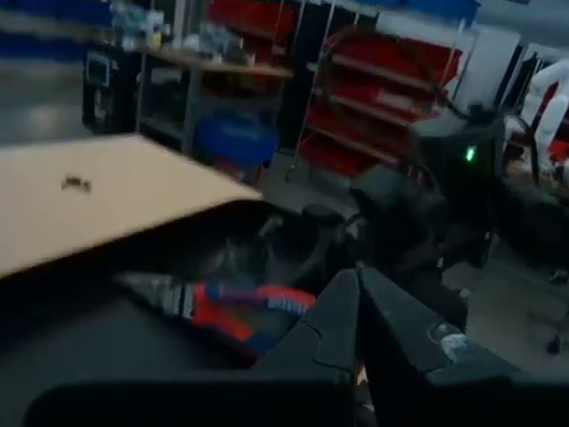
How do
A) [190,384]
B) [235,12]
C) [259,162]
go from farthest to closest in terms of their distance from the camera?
[235,12] → [259,162] → [190,384]

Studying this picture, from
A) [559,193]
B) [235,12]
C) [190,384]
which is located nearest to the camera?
[190,384]

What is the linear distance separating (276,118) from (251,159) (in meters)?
0.868

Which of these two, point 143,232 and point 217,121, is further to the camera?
point 217,121

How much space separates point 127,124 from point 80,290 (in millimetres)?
3667

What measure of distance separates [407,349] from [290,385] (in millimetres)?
35

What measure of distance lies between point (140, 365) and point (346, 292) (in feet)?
0.828

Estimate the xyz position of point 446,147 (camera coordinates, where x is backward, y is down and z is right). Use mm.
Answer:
(-319, -53, 130)

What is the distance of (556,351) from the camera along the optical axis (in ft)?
7.680

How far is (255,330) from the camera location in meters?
0.326

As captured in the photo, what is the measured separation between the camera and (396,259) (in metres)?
0.316

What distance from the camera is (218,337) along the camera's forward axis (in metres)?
0.328

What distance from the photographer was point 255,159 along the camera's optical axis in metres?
3.474

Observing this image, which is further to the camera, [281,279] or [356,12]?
[356,12]

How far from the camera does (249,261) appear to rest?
0.417m

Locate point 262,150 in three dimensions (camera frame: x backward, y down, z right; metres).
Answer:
(-3.482, -0.532, -0.173)

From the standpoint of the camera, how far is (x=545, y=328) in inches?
100.40

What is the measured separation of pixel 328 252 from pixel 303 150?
3753mm

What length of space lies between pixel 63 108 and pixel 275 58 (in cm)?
221.9

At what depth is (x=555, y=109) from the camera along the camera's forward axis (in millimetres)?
2096

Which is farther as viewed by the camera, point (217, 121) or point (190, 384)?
point (217, 121)

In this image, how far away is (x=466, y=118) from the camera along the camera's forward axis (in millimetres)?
341

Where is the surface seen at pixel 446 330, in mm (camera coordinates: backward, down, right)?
(-68, 20, 28)
